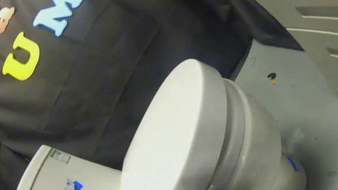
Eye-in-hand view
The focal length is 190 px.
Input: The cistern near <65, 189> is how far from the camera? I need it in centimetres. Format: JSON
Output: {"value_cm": 34.1}
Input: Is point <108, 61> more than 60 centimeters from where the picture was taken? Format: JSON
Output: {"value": true}
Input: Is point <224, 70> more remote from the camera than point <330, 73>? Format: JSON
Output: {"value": true}
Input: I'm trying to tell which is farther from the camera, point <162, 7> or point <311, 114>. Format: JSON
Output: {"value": "point <162, 7>"}
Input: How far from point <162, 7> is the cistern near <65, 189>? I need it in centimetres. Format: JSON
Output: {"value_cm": 101.1}
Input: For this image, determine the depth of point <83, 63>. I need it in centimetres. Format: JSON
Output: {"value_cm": 97.6}
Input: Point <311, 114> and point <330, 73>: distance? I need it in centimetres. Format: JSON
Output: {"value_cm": 17.1}
